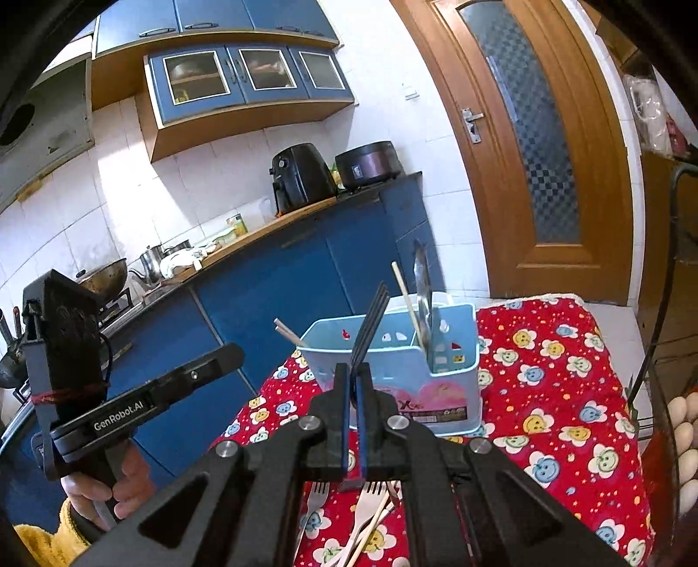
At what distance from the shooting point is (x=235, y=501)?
0.05 meters

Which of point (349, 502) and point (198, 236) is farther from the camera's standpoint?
point (198, 236)

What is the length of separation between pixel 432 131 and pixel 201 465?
1.50 meters

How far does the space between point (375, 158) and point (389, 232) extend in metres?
0.38

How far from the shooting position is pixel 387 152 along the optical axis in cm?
115.3

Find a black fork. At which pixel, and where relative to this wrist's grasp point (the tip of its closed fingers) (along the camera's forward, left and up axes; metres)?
(371, 327), offset (-0.009, -0.009, 0.025)

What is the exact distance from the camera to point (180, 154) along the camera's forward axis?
2.962 feet

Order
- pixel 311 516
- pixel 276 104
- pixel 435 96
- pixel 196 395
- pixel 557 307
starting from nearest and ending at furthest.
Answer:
pixel 311 516 → pixel 557 307 → pixel 196 395 → pixel 276 104 → pixel 435 96

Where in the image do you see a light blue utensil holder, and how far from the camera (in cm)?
(406, 371), 24.2 cm

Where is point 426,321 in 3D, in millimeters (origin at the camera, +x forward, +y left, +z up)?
(272, -81, -20)

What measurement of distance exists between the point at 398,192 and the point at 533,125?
2.534ft

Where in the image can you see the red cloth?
(567,393)

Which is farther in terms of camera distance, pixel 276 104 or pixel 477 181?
pixel 477 181

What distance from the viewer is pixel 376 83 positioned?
1.12 meters

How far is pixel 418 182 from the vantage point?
1.34 m

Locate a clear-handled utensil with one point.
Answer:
[422, 288]

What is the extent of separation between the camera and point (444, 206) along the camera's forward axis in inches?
52.99

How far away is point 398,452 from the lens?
0.232 feet

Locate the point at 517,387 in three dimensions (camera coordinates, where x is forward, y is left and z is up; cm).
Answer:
(28.7, -21.8, -11.0)

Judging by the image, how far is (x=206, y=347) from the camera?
0.63 m
